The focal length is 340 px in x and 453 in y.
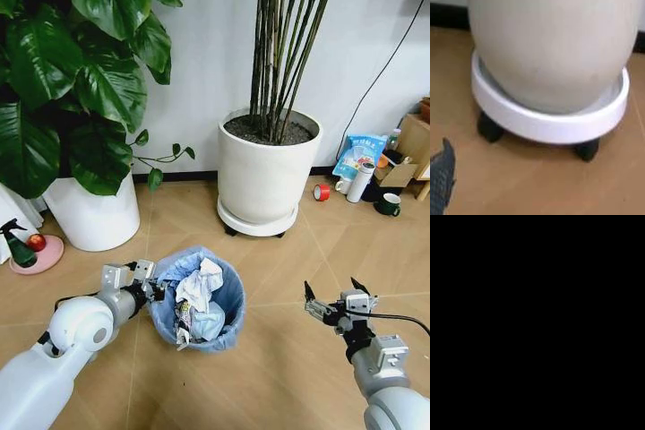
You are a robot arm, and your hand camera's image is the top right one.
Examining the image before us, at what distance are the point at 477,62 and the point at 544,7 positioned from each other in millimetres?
256

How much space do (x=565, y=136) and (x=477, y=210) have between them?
211 millimetres

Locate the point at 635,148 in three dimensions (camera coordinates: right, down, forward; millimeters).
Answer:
(248, 77, 821)

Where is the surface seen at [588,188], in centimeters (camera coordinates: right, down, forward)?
(11.3, 13.3, 71.3)

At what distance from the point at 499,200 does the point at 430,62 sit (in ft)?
1.589

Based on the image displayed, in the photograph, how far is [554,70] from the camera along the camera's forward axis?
64.9cm

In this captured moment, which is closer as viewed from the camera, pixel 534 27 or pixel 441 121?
pixel 534 27

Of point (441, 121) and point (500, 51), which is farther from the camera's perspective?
point (441, 121)

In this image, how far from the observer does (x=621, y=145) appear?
825 mm

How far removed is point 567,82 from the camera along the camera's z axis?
0.662m

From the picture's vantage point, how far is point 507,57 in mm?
670

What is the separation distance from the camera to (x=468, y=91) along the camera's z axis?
934 mm

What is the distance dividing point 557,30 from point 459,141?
324mm

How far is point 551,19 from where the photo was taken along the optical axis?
60.6 cm

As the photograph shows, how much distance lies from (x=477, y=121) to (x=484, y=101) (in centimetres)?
10.5

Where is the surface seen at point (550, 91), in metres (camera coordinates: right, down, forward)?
(0.028, -0.023, 0.674)

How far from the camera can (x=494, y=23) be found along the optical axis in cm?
66.0

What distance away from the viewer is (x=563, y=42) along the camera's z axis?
0.623 metres

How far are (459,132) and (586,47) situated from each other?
1.158ft

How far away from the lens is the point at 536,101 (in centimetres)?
69.2
